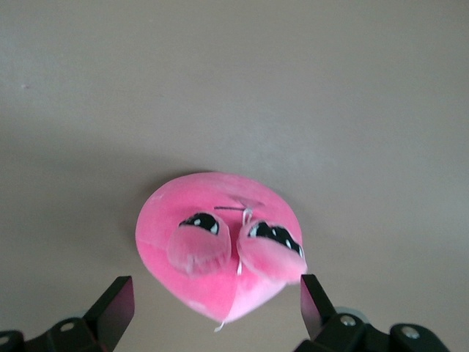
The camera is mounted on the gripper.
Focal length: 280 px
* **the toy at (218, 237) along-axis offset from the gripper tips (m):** 0.04
